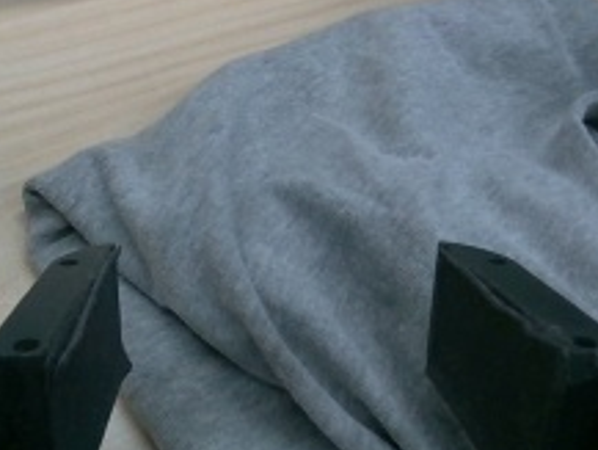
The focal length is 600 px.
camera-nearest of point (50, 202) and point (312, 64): point (50, 202)
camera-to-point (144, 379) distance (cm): 11
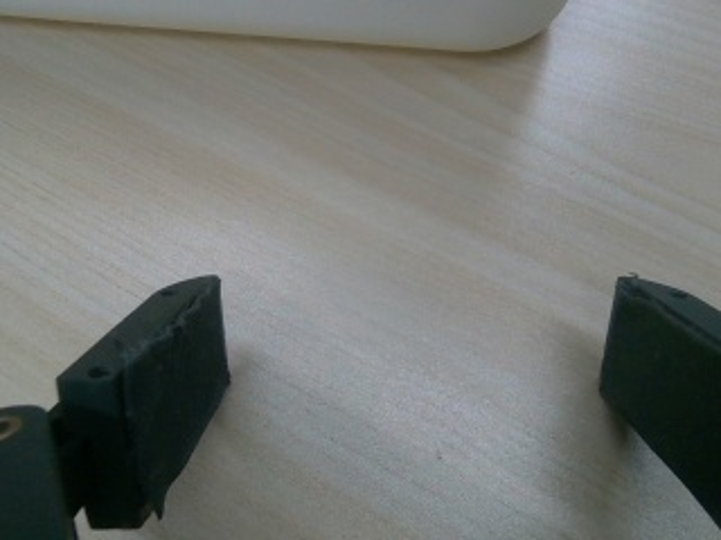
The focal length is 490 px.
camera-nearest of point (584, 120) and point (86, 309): point (86, 309)
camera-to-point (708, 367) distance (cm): 7
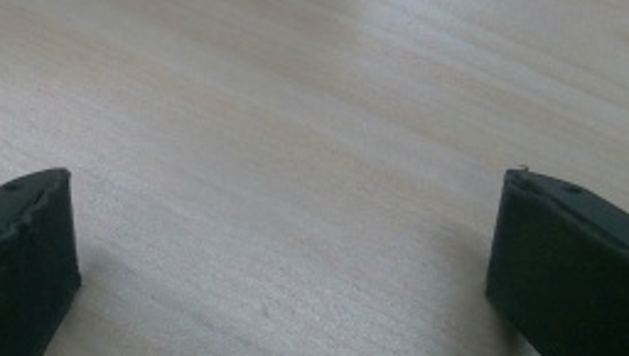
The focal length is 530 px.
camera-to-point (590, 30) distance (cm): 15
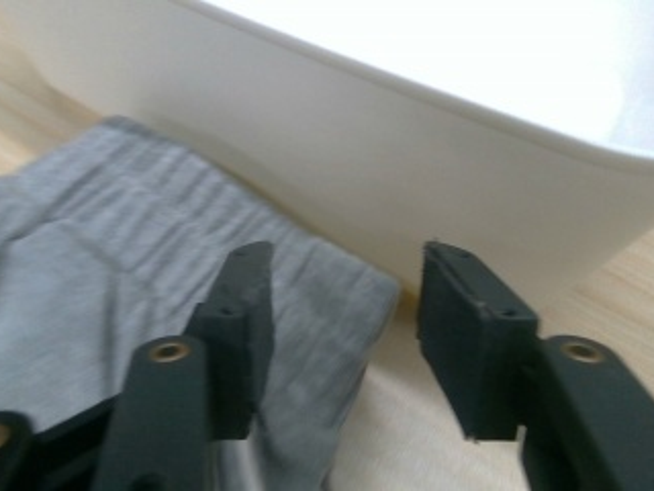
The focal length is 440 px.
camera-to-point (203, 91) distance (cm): 13
